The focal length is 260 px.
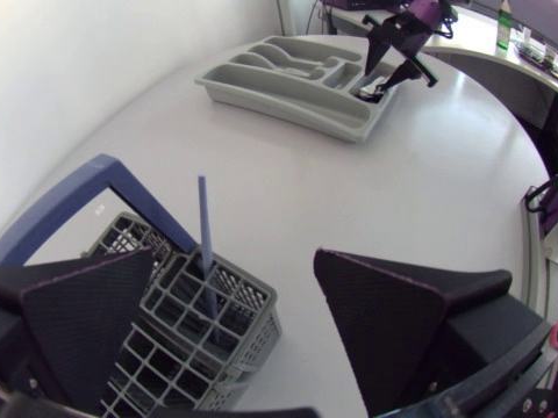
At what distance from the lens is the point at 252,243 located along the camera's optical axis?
0.999 feet

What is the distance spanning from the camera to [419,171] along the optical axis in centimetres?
34.2

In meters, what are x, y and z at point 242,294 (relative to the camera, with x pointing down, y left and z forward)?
(0.050, 0.020, 0.148)

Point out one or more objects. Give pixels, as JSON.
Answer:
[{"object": "upright blue utensil", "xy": [204, 232]}]

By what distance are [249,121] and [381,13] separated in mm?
1021

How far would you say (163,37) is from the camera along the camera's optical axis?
598 mm

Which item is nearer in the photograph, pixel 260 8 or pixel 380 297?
pixel 380 297

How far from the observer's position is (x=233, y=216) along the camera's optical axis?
12.97 inches

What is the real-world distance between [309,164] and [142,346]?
0.31 meters

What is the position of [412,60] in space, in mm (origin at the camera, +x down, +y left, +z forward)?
(-224, -223, 333)

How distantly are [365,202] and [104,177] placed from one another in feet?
0.96

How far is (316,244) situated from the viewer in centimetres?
29.5

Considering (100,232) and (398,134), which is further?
(398,134)

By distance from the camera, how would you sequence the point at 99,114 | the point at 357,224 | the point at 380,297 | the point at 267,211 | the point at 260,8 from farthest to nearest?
the point at 260,8, the point at 99,114, the point at 267,211, the point at 357,224, the point at 380,297

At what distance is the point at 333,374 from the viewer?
0.21 m

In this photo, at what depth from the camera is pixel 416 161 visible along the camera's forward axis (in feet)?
1.16

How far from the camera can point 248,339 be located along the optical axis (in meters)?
0.13

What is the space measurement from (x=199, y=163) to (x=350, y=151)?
0.769 feet
